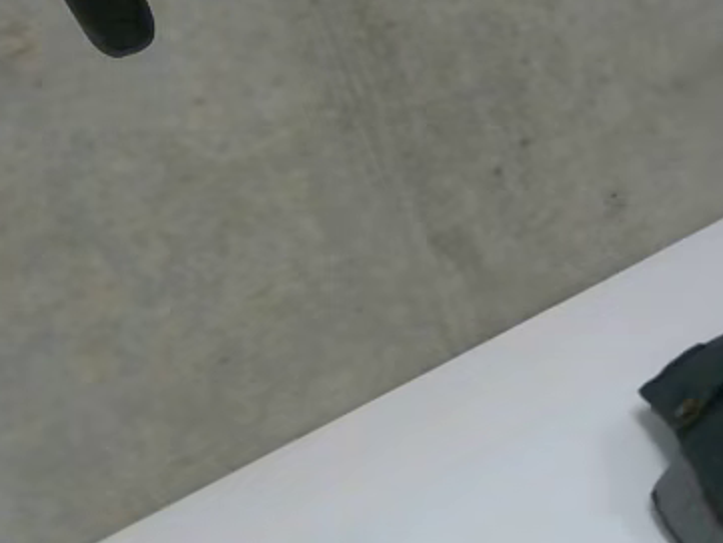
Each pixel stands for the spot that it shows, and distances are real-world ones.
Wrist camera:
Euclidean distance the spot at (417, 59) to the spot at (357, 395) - 12.6in
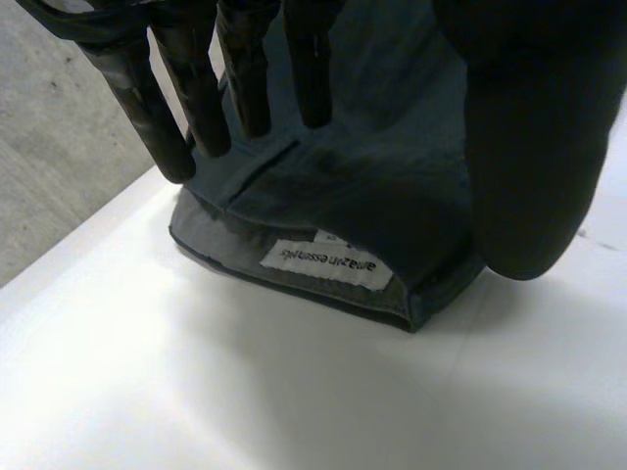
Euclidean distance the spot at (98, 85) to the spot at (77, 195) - 6.0in
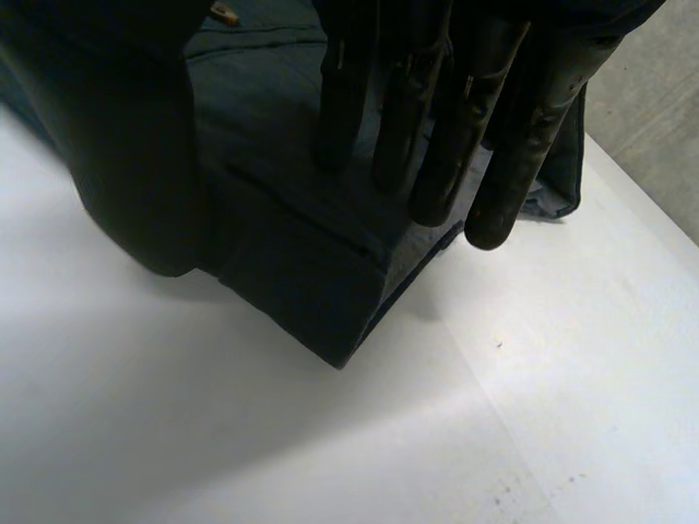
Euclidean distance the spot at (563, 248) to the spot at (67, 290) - 10.1in
